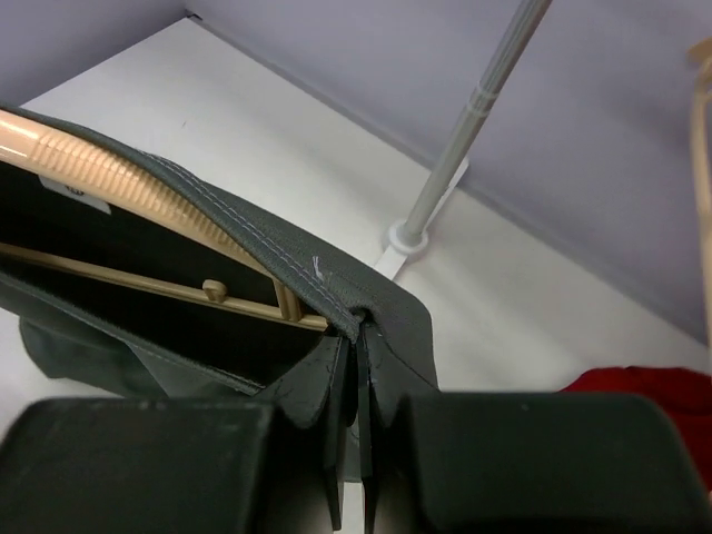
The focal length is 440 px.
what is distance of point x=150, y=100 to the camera 68.5 centimeters
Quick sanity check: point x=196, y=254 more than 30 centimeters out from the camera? no
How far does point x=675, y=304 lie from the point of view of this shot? 62.9 centimeters
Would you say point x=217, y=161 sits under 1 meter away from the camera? yes
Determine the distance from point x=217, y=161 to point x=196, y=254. 51.5 centimeters
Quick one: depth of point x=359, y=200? 65.0 centimeters
